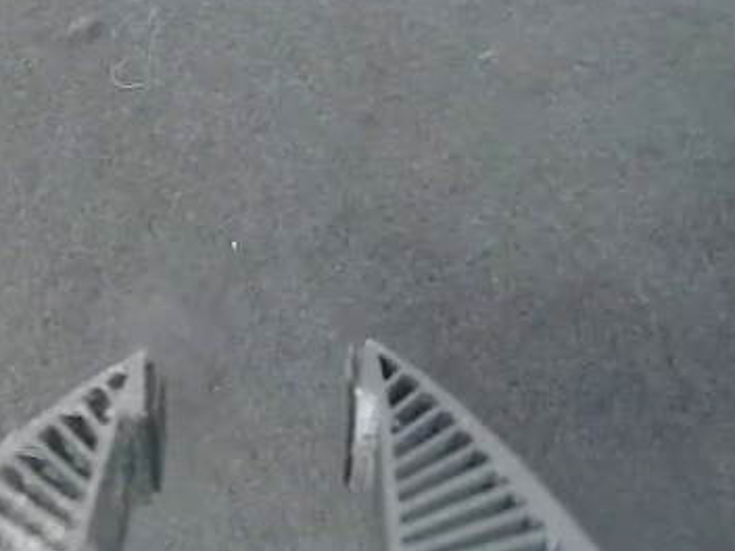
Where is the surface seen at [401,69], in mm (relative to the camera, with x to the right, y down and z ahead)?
(9, -53, 245)

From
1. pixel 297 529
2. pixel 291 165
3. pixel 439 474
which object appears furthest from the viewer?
pixel 291 165

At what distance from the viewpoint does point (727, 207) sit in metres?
0.222

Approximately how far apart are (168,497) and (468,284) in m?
0.081

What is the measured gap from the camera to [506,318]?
0.213 meters

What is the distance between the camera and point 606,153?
0.230 metres

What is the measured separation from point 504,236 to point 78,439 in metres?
0.131

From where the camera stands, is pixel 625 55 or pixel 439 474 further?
pixel 625 55

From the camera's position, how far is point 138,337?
0.215m

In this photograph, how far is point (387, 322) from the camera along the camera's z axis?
0.214m

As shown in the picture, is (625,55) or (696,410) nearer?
(696,410)

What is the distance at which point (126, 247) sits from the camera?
227 millimetres

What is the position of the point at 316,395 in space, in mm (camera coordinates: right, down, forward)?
(-11, 26, 207)

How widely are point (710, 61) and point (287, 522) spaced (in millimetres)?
149

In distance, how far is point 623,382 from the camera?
20.6cm

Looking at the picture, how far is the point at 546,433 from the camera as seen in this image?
20.2 cm

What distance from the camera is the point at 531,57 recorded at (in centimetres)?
24.4

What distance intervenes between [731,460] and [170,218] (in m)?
0.134

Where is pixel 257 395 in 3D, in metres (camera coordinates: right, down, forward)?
(-0.024, 0.027, 0.208)

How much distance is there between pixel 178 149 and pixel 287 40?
4.3 cm

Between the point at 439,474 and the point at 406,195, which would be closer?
the point at 439,474

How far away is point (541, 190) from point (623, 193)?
0.058ft

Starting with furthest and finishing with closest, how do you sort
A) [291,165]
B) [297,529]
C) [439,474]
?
[291,165] → [297,529] → [439,474]
